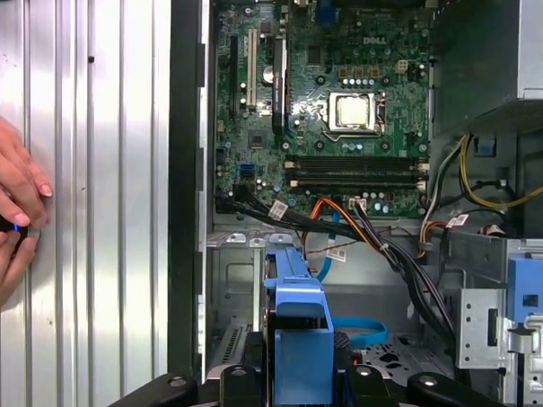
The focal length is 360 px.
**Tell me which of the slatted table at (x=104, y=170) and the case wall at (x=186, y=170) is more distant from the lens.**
the slatted table

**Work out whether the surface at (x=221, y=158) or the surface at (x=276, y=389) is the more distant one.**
the surface at (x=221, y=158)

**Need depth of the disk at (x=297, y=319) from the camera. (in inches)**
5.0 in

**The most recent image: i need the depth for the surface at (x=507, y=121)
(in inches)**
13.3 in

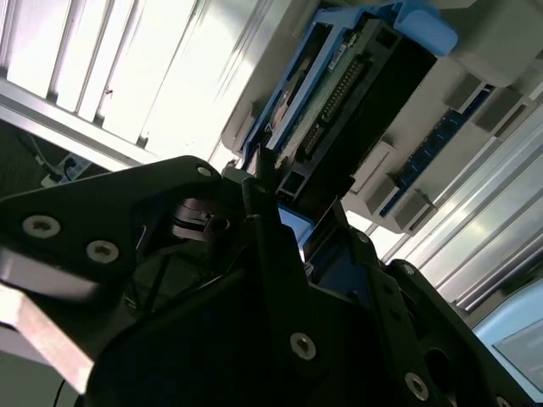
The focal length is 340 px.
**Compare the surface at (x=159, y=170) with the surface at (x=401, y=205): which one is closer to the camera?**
the surface at (x=159, y=170)

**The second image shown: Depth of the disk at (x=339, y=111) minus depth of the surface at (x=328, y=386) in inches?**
2.1 in

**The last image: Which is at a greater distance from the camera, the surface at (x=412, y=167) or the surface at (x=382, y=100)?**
the surface at (x=412, y=167)

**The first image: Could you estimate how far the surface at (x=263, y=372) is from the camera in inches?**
4.7 in

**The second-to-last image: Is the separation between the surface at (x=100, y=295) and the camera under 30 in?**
yep

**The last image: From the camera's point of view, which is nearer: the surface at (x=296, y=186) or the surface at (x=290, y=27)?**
the surface at (x=296, y=186)

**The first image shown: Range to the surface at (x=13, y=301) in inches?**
17.2 in

